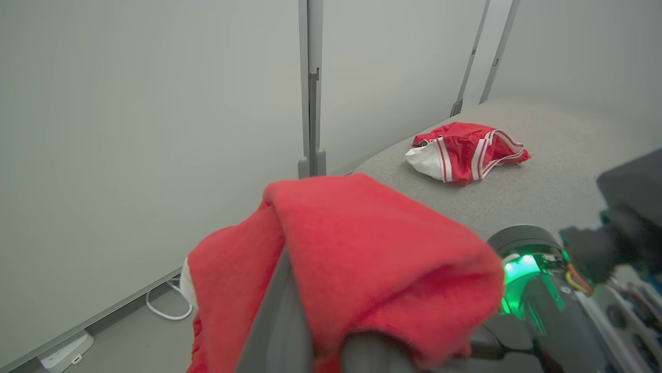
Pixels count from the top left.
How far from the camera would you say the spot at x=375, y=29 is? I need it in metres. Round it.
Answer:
The spot at x=375, y=29 lies at roughly 0.78 m from the camera.
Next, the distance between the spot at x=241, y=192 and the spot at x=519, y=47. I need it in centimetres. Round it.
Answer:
Taking depth into account, the spot at x=241, y=192 and the spot at x=519, y=47 are 143 cm apart.
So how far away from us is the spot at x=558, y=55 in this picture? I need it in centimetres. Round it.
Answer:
Seen from the camera, the spot at x=558, y=55 lies at a depth of 107 cm.
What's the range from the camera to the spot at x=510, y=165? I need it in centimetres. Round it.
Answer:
In this image, the depth of the spot at x=510, y=165 is roughly 54 cm.
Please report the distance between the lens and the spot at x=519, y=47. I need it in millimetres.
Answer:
Measured from the camera, the spot at x=519, y=47 is 1190 mm away.
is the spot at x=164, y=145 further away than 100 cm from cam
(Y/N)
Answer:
N.
